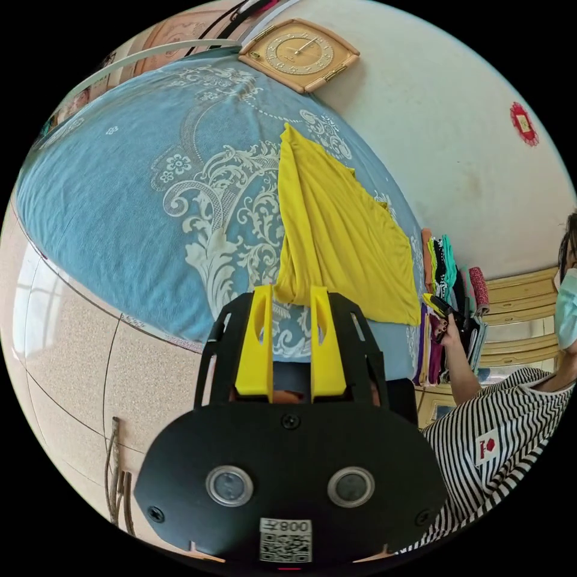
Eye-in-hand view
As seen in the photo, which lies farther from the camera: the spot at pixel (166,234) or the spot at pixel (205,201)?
the spot at pixel (205,201)
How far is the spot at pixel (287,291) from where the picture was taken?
0.277m
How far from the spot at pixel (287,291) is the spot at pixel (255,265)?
0.067m
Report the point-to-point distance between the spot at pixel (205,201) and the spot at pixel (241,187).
0.075m
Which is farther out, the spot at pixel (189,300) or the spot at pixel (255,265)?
the spot at pixel (255,265)
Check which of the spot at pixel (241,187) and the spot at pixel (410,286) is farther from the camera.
the spot at pixel (410,286)
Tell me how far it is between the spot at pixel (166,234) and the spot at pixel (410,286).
0.868m
